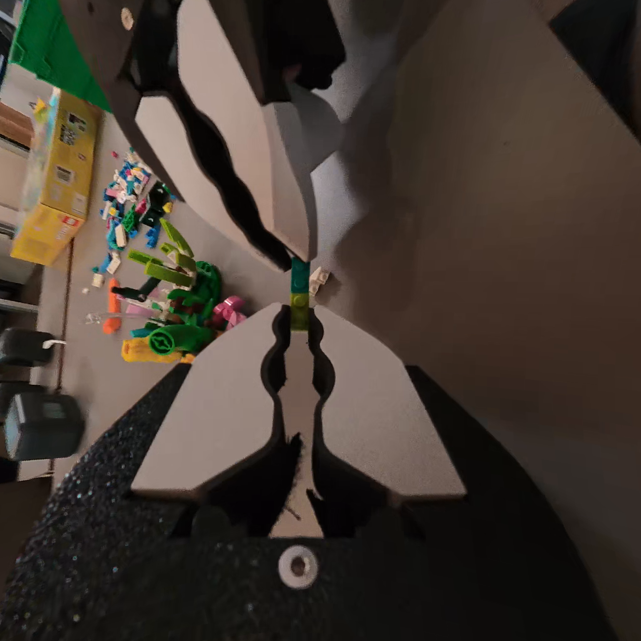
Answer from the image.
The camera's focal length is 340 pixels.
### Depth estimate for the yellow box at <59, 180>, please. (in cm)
49.8cm

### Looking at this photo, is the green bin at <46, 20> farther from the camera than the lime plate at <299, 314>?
Yes

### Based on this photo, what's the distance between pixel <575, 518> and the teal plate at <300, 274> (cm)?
12.5cm

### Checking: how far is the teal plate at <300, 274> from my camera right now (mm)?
145mm

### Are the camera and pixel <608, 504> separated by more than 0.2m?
No

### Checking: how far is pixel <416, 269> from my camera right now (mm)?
159mm

